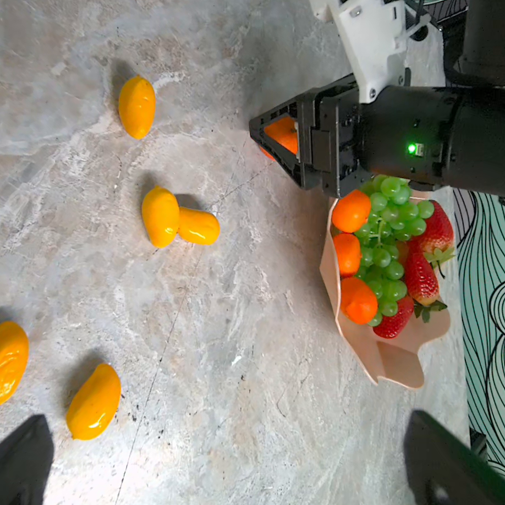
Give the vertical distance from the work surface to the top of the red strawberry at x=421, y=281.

0.079 m

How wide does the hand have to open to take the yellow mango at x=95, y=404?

0.025 m

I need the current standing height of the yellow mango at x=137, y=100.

0.024 m

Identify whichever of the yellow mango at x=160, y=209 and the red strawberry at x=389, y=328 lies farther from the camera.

the red strawberry

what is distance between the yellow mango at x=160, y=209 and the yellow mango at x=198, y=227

0.035 m

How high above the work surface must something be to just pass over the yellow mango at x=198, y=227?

0.020 m

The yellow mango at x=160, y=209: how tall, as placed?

0.023 m

